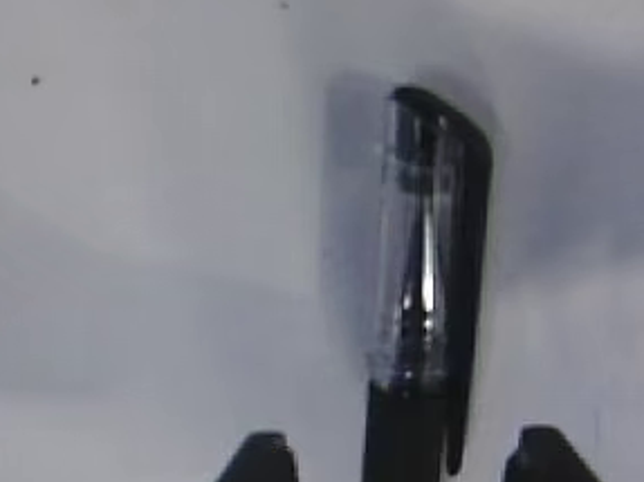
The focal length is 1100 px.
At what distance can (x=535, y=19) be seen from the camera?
0.420 ft

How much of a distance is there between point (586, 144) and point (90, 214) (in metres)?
0.063

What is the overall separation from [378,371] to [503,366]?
0.017 m

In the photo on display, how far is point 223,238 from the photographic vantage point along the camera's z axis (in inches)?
5.57

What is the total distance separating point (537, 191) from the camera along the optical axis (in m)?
0.134

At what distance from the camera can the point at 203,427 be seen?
0.150m

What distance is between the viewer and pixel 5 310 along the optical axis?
0.489 ft

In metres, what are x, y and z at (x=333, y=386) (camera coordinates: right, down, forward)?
(0.002, 0.019, 0.145)

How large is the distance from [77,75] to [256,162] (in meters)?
0.024

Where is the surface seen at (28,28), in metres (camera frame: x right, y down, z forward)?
(-0.036, -0.026, 0.137)

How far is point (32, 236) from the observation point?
14.5 cm

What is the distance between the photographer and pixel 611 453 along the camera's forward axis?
5.64 inches

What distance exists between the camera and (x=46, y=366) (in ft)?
0.494

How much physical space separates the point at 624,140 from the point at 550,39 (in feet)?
0.050

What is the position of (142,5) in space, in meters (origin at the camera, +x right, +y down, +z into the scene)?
(-0.021, -0.028, 0.134)

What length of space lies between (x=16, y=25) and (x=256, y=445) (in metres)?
0.061

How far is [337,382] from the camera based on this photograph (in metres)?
0.145
